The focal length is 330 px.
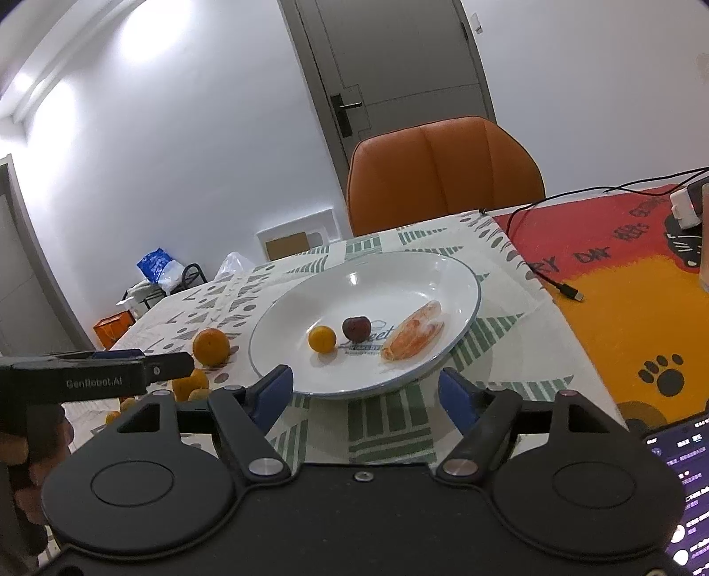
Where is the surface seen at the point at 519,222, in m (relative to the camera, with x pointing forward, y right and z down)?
(0.450, 0.231, -0.105)

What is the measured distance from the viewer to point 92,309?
2067mm

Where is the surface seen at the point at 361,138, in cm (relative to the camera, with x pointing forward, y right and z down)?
(154.0, -1.3, -77.5)

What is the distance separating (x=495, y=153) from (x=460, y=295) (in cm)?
59.6

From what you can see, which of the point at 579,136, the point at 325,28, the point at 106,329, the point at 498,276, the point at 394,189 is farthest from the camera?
the point at 106,329

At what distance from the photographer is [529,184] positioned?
2.212ft

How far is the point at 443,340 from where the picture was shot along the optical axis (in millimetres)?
241

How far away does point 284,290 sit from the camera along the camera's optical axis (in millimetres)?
447

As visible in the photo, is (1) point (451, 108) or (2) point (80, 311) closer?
(1) point (451, 108)

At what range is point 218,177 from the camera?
1.642 metres

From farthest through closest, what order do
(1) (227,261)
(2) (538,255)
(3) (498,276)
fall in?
(1) (227,261) → (2) (538,255) → (3) (498,276)

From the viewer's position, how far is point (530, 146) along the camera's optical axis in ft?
3.932

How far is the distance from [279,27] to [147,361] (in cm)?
179.0

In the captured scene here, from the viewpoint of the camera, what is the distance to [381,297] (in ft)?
1.117

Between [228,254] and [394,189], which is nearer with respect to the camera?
[394,189]

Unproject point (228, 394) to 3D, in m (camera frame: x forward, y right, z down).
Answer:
(0.087, -0.039, 0.029)

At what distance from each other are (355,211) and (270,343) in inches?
18.55

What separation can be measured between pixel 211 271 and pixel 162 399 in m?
2.034

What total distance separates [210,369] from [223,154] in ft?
5.311

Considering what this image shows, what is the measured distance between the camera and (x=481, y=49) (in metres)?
1.226

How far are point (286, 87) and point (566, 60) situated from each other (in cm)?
129.6

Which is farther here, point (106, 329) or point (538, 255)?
point (106, 329)

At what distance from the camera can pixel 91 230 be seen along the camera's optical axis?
1.763 m
